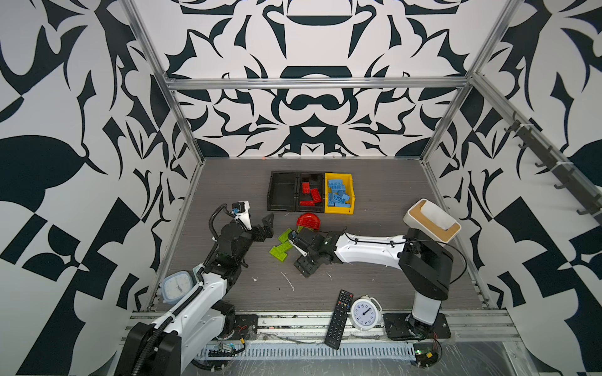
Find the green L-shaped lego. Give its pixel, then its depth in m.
(280, 251), 0.892 m
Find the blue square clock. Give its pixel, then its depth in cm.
(174, 285), 80.9 cm
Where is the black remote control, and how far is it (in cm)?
(343, 303), 79.2 cm
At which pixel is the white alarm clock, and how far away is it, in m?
(365, 314), 0.758 m
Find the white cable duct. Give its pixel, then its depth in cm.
(246, 351), 71.6 cm
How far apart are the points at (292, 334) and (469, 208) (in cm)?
83.2
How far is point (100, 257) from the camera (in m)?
0.673
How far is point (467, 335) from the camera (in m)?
0.743
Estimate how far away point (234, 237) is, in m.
0.628
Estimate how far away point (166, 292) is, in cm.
79.2
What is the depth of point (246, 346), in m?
0.719
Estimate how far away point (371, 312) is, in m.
0.762
